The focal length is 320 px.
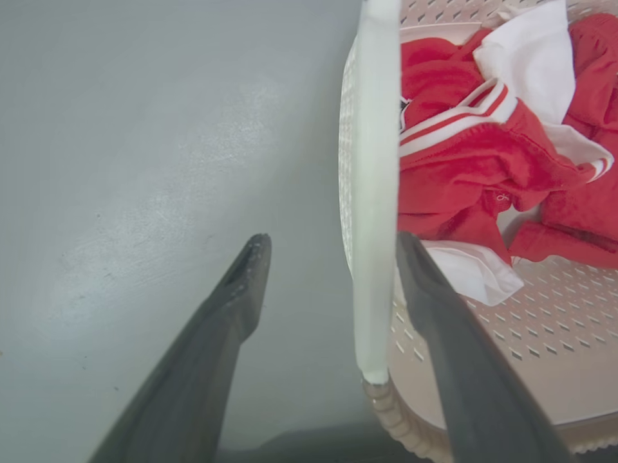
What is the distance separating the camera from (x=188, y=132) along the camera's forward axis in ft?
0.757

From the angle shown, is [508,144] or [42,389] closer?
[508,144]

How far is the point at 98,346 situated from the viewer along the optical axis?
0.830 feet

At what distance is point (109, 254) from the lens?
243 millimetres

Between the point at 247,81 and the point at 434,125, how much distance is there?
0.135m

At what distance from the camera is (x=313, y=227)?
24.5 cm

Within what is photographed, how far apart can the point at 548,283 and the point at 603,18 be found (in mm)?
188

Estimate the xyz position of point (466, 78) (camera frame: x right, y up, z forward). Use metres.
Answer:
(0.103, 0.101, 0.192)

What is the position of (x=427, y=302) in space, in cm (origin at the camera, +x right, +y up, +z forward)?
(2.9, -1.8, 7.5)

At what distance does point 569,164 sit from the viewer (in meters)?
0.168

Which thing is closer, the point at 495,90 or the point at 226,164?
the point at 495,90

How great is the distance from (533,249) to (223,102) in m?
0.260

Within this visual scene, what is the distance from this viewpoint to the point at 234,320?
8.1 centimetres

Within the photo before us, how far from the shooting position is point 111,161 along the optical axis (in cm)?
23.3

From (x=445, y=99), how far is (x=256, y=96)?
0.132 meters

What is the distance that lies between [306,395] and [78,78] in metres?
0.298

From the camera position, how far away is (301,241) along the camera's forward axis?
0.811 ft

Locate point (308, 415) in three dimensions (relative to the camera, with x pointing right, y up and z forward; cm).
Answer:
(0.0, -15.9, 27.3)

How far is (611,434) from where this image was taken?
5.12 inches

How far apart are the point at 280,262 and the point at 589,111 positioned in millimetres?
239
